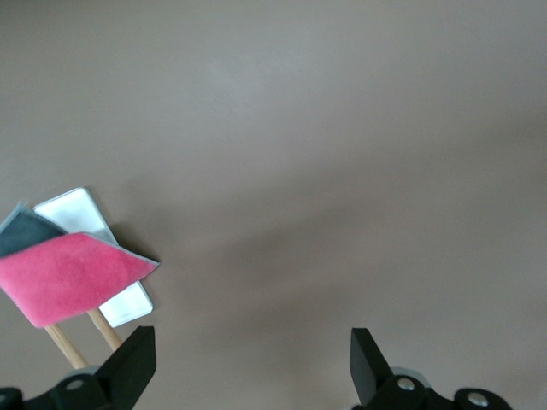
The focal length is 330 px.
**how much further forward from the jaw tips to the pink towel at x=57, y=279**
Approximately 10.4 in

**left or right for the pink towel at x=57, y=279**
Left

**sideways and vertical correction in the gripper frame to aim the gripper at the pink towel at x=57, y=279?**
10.9 in left and 2.2 in down

